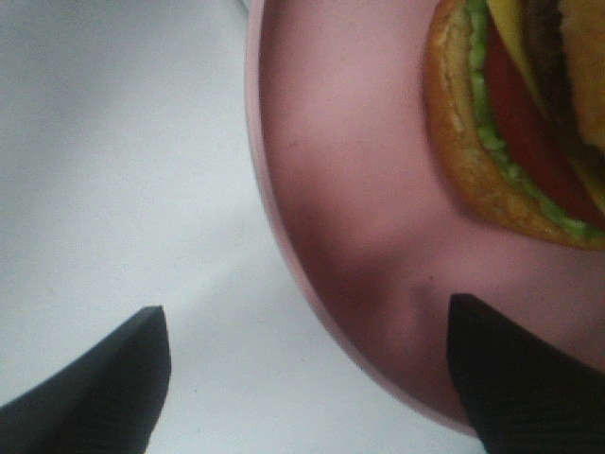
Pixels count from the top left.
Prompt: whats closer to the camera point (490, 335) or point (596, 391)
Tell me briefly.
Response: Of point (490, 335) and point (596, 391), the shallower in depth is point (596, 391).

Prompt: Find the depth of point (290, 315). Tell me briefly.
Response: Along the camera's viewing axis, point (290, 315) is 0.216m out.

Prompt: For this image, determine the depth of point (255, 407). Tell me briefly.
Response: From the viewpoint of this photo, point (255, 407) is 0.213m away.

